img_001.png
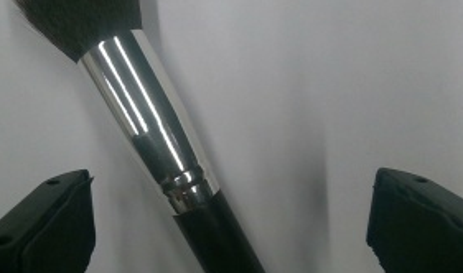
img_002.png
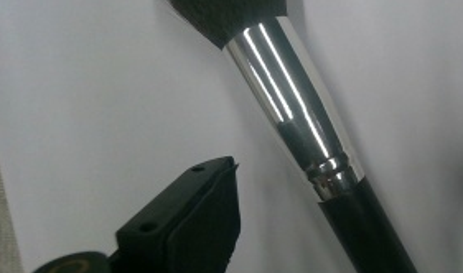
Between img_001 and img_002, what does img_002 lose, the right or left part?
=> Right
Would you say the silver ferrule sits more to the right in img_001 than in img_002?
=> No
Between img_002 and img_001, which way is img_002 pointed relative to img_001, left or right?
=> Left
